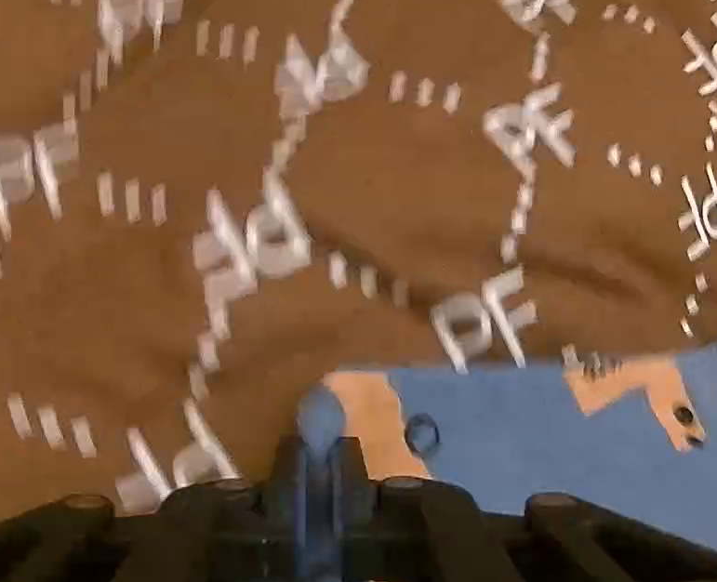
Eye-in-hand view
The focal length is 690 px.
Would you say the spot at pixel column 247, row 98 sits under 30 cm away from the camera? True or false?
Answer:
true
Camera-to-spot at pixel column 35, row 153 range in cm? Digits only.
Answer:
22.0
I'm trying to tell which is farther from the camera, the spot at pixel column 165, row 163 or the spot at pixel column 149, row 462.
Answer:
spot at pixel column 165, row 163
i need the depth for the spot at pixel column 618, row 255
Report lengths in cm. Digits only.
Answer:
23.4
